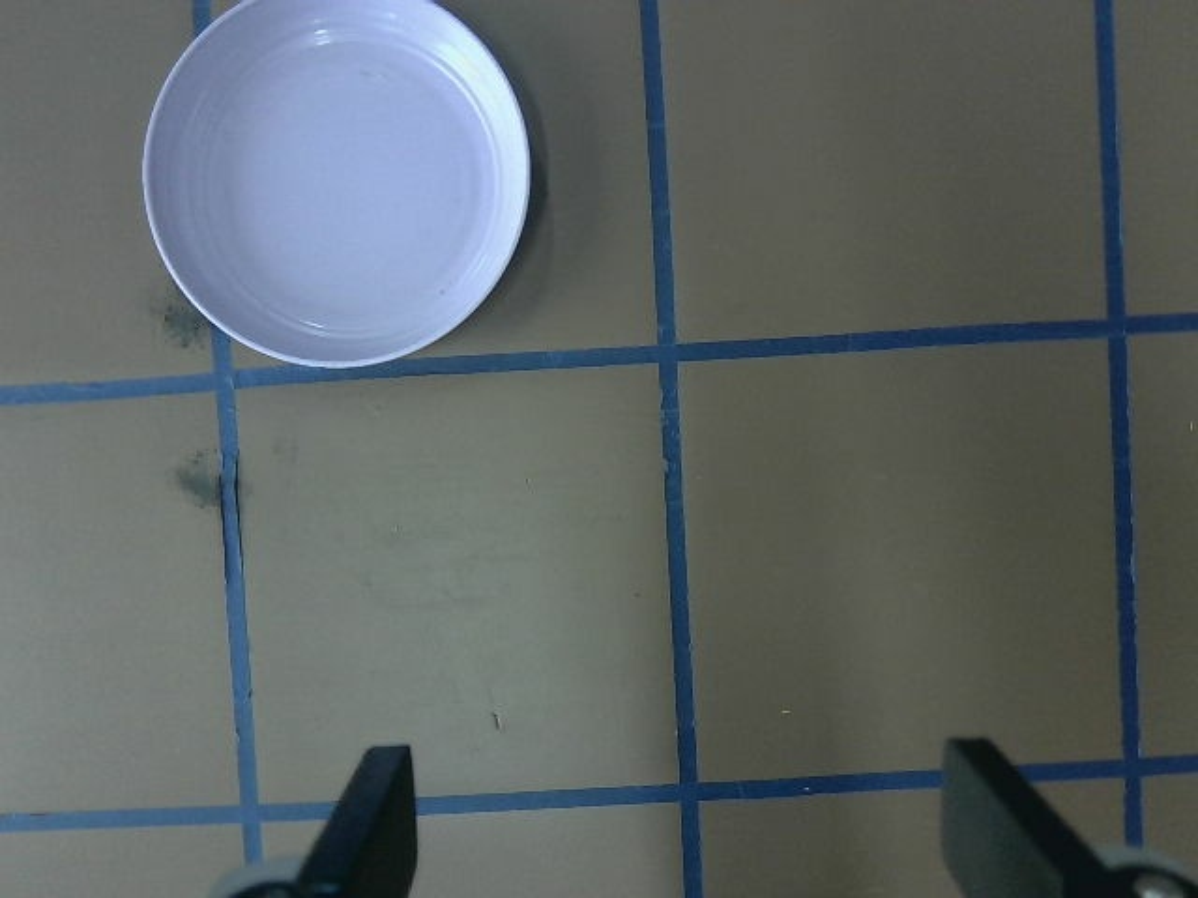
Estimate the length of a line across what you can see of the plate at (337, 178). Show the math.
Physical span ≈ 19.9 cm
Opposite edges: (143, 184), (530, 184)
Apparent span = 530 − 143 = 387 px
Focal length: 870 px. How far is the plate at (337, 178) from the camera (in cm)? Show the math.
Distance = focal length × physical span ÷ apparent span = 870 × 19.9 ÷ 387 = 44.7 cm
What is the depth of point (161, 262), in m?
0.470
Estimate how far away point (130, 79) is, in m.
0.468
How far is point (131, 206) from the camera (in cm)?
46.9
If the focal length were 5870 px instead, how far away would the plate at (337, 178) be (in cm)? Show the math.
Distance = focal length × physical span ÷ apparent span = 5870 × 19.9 ÷ 387 = 301.8 cm
